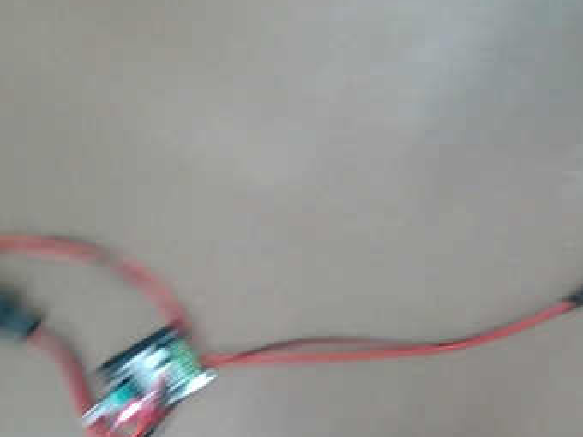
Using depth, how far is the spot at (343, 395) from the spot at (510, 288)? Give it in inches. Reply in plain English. About 4.0 inches apart.
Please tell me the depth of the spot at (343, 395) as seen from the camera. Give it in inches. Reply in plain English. Roughly 13.2 inches from the viewpoint.
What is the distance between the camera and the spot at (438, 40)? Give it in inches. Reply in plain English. Approximately 12.9 inches.
